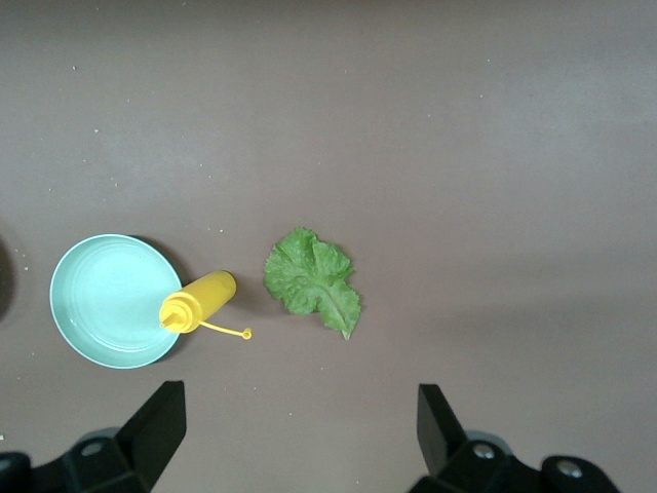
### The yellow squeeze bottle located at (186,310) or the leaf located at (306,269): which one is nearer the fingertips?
The yellow squeeze bottle is nearer.

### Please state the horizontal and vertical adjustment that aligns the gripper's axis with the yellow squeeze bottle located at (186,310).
Move the gripper 14.3 cm to the left and 3.8 cm down.

